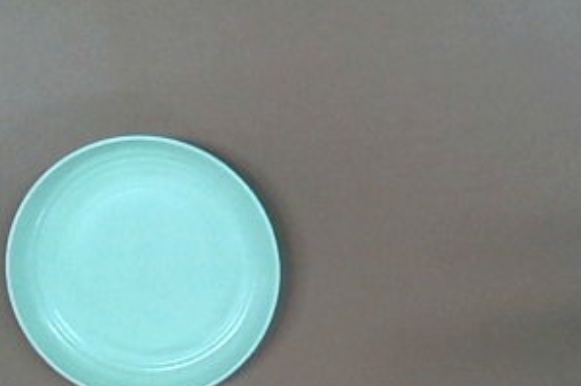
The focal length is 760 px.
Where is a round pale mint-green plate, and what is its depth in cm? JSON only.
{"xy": [145, 260], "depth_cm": 56.6}
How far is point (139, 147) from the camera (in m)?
0.539
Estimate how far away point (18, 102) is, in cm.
54.9
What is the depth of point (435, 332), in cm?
58.2
